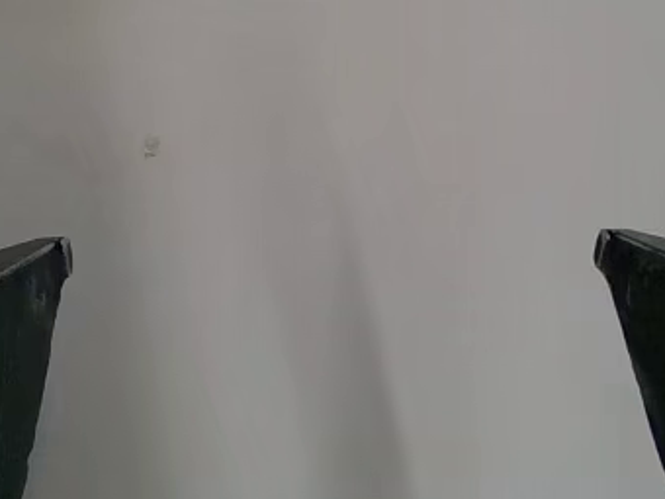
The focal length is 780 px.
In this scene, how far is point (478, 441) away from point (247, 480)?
50 millimetres

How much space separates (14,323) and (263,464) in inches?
3.57

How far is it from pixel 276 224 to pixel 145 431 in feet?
0.18

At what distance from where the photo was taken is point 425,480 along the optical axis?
0.17 metres

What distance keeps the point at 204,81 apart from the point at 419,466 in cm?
10.3

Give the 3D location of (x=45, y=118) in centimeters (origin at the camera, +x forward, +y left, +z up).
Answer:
(17.8, 6.8, 3.1)

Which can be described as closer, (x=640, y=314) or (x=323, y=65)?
(x=640, y=314)

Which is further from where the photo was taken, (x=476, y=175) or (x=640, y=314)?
(x=476, y=175)

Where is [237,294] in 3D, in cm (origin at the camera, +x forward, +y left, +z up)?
(17.4, 2.1, -1.0)

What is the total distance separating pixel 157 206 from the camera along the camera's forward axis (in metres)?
0.18

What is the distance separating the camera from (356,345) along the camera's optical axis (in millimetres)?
174

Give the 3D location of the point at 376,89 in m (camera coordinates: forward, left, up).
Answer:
(0.194, -0.011, 0.041)

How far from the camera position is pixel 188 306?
0.562 feet

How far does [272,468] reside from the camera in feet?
0.54

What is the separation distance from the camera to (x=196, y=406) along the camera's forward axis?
16.5cm

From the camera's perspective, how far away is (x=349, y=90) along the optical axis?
19.3 cm

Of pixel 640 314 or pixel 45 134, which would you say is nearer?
pixel 640 314

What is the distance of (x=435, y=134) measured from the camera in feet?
0.63

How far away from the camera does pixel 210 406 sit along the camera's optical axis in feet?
0.54

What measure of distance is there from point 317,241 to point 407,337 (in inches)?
1.18
